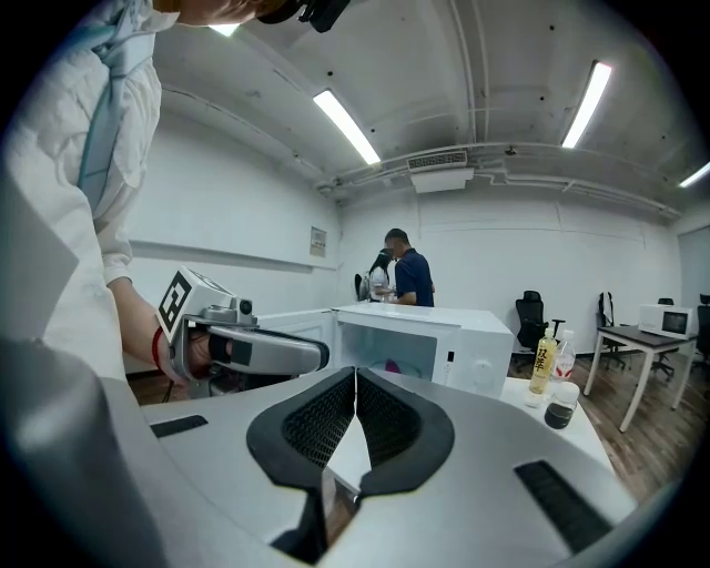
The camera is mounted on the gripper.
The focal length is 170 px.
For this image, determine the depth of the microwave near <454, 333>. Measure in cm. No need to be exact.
It's roughly 29 cm from the lens.

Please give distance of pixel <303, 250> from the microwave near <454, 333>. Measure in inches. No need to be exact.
112 in or so.

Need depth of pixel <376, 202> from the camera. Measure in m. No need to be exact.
It's 3.20 m away.

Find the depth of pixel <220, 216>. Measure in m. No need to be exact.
Looks like 1.62 m.

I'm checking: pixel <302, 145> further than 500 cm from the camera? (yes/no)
No

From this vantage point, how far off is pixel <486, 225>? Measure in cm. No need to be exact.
Estimated at 224 cm.

